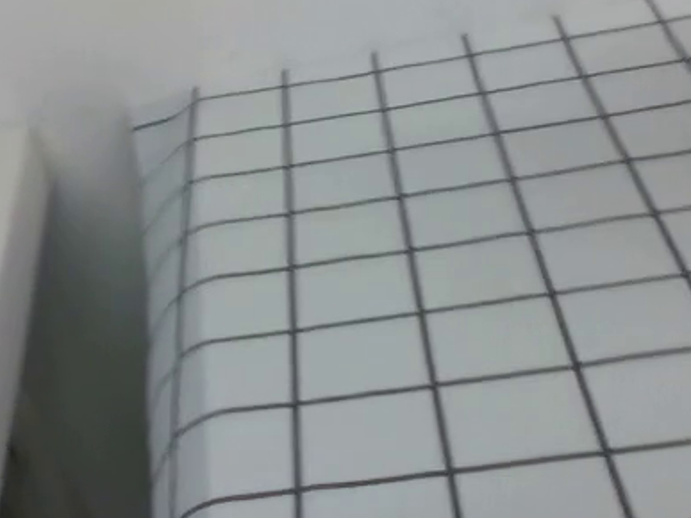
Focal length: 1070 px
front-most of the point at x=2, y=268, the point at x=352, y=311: The point at x=352, y=311.
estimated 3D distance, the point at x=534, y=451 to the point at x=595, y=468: 0.8 inches.
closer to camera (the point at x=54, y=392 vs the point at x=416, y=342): The point at x=416, y=342.
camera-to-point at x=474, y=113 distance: 19.5 inches.
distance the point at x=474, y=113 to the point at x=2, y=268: 8.6 inches.
